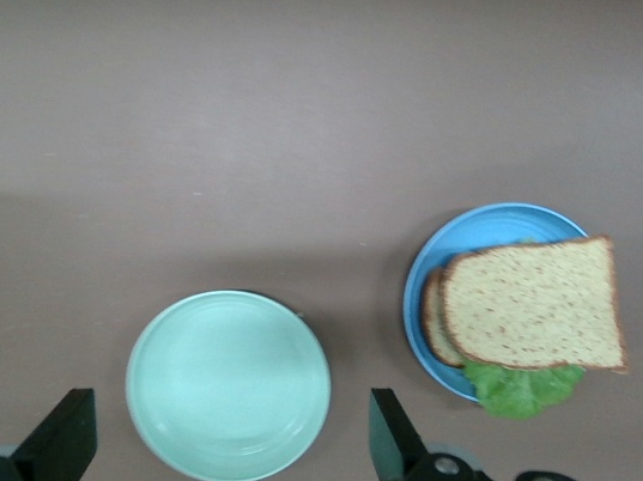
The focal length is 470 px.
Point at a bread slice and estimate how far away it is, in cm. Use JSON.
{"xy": [527, 306], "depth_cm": 40.8}
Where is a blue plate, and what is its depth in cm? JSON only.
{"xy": [497, 224], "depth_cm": 45.2}
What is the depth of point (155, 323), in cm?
45.7
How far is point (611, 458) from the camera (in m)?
0.47
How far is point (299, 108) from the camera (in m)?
0.46
